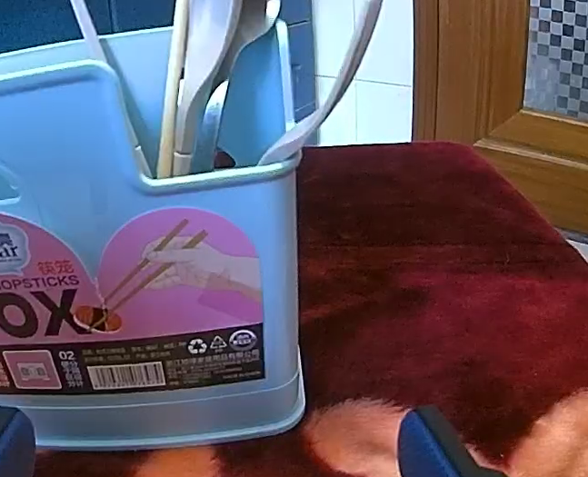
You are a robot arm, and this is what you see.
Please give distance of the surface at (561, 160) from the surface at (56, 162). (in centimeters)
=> 146.2 cm.
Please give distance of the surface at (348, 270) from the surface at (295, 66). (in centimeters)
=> 127.2 cm.
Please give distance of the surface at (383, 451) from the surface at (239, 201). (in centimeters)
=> 10.7 cm.
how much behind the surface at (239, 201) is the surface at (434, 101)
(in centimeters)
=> 131.8 cm.
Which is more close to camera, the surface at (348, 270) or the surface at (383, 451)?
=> The surface at (383, 451).
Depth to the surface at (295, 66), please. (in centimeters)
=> 147.9 cm.
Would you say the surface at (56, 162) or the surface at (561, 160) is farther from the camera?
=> The surface at (561, 160).
